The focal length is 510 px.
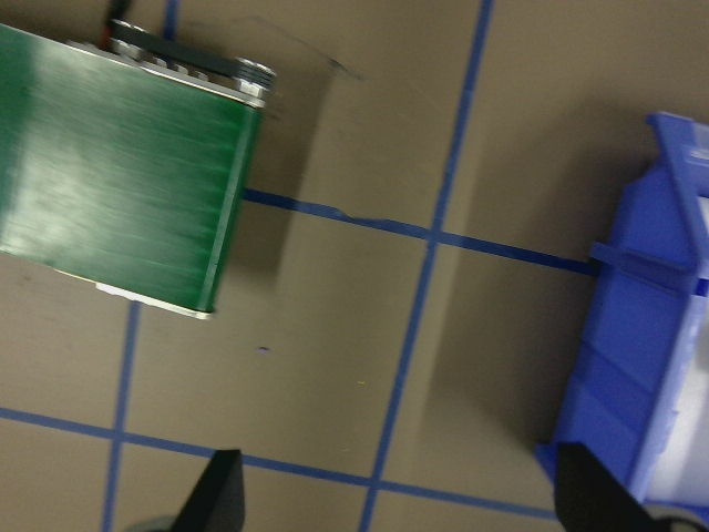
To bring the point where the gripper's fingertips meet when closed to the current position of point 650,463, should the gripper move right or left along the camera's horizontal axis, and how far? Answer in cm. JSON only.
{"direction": "right", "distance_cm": 17.7}

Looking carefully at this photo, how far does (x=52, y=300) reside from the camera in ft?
1.43

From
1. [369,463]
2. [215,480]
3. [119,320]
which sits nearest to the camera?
[215,480]

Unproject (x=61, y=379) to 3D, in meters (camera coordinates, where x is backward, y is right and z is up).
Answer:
(-0.450, -0.264, -0.103)

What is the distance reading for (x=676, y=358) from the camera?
0.32 metres

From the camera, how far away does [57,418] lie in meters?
0.46

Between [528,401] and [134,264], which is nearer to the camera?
[134,264]

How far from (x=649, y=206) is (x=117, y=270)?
391 mm

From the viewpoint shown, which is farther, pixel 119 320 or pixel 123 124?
pixel 119 320

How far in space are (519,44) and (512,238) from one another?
0.507 ft

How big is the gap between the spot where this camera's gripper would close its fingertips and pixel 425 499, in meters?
0.36

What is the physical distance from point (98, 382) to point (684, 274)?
465 millimetres

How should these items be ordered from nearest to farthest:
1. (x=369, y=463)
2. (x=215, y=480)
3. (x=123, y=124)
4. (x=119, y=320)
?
(x=215, y=480), (x=123, y=124), (x=119, y=320), (x=369, y=463)

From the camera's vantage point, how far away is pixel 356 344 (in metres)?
0.45

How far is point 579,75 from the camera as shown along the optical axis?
0.41 meters

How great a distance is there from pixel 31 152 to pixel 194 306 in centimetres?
15.0

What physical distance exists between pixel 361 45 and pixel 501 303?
0.24 m

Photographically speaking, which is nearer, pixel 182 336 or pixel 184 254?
pixel 184 254

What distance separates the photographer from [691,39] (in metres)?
0.41

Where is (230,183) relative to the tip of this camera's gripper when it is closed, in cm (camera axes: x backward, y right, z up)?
(-19.6, -10.1, 11.5)

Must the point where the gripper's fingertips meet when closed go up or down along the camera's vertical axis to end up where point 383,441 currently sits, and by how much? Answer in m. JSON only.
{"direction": "down", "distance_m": 0.104}

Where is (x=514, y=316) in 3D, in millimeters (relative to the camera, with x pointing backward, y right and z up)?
(-447, 134, -47)

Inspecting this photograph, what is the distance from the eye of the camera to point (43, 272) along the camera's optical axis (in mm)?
431

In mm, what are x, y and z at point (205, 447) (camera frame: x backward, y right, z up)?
(-466, -142, -168)

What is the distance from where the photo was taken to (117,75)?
13.21 inches

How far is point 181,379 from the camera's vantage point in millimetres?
453

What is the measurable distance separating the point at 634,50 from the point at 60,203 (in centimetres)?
44.7
